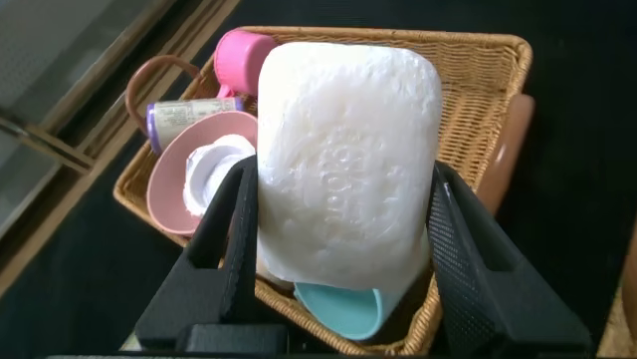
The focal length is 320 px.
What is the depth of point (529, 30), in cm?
35.9
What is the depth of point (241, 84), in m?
0.413
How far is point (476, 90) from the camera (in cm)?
34.2
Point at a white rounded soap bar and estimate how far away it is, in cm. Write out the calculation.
Location: (346, 165)
Endpoints: (339, 286), (353, 45)
Size in the image = √((353 - 339)² + (286 - 45)²) = 241 px
Actual size ≈ 9.2 cm
Distance from the camera = focal length × actual size / size in the image = 320 × 9.2 / 241 = 12.2 cm
